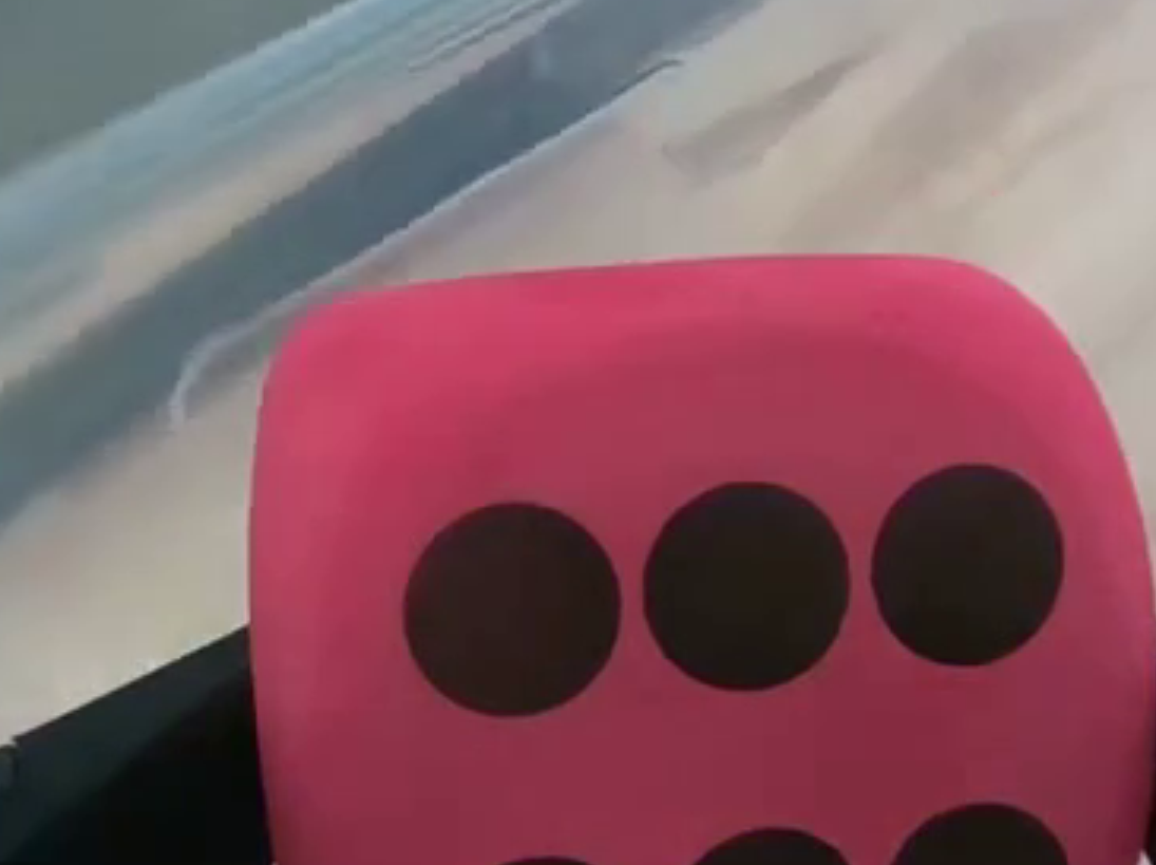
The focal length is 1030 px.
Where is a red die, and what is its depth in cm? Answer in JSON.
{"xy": [707, 657], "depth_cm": 7.7}
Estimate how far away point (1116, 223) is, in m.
0.35
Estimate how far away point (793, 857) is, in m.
0.08
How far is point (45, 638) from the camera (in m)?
0.26
